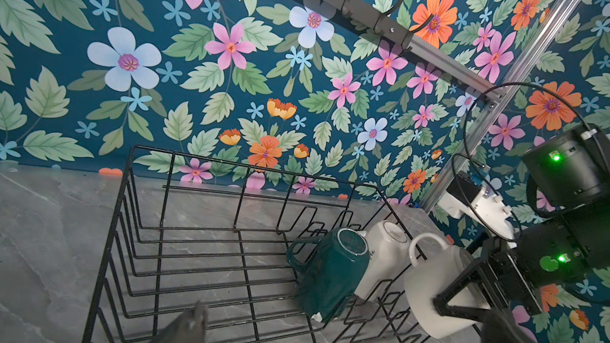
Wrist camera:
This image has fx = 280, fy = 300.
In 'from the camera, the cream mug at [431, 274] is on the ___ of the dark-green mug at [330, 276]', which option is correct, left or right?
right
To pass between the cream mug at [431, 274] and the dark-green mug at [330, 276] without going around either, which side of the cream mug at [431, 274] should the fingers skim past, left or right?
left
